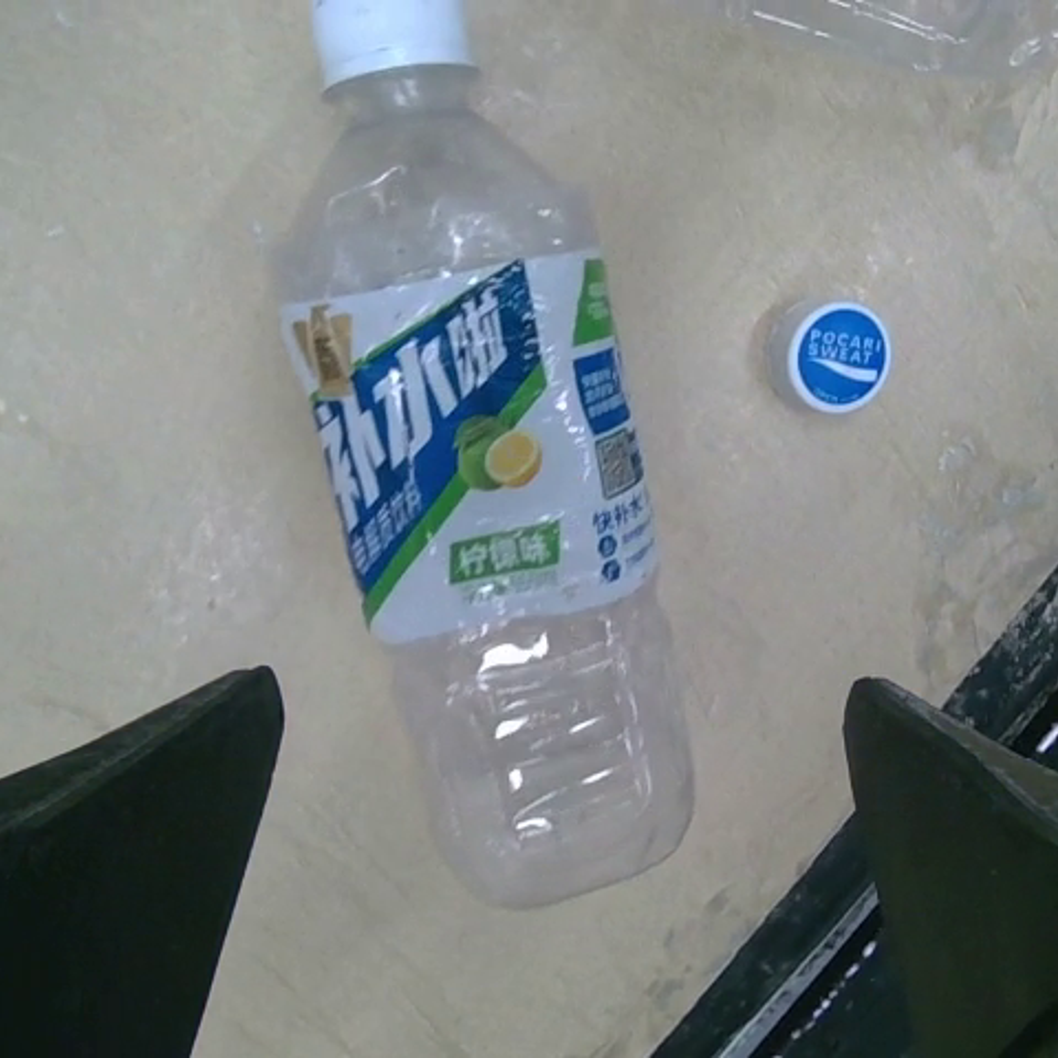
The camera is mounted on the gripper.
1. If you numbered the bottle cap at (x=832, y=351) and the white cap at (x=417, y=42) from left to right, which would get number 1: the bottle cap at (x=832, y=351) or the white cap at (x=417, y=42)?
the white cap
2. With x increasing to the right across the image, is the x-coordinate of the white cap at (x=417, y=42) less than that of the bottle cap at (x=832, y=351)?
yes
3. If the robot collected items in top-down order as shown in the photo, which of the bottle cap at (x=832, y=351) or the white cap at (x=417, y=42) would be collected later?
the bottle cap
